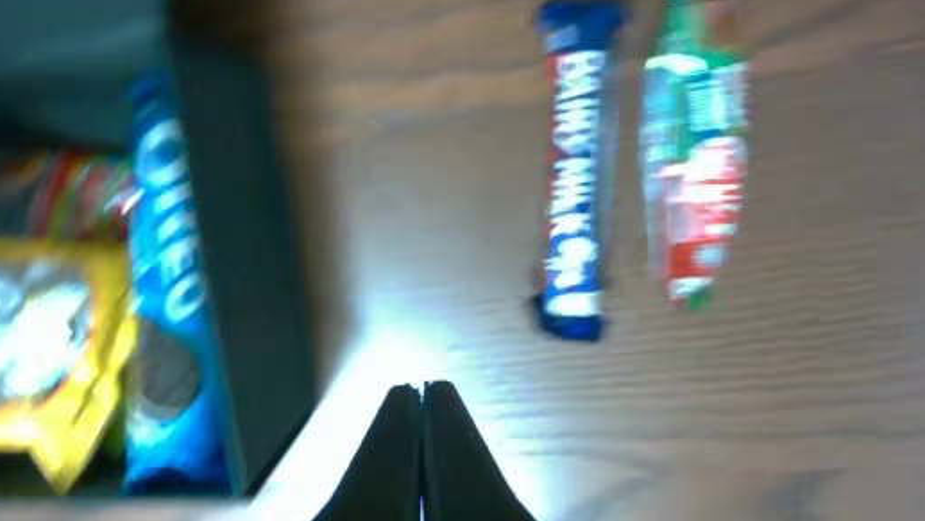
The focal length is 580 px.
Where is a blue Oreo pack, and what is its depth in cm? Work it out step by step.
Pixel: (174, 423)
Edges: (176, 106), (176, 491)
Size in pixels = 491 - 106 = 385 px
Physical size: about 15.1 cm
Depth = focal length * physical size / size in pixels = 580 * 15.1 / 385 = 22.7 cm
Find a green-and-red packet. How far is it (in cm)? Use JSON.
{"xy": [695, 126], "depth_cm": 22.8}
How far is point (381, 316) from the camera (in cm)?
28.8
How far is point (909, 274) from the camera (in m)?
0.244
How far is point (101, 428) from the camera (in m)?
0.259
